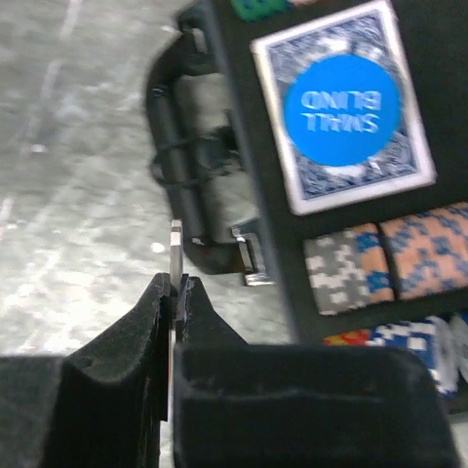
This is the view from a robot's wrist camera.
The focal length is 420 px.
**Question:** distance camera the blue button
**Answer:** 0.189 m

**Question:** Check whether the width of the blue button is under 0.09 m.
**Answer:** Yes

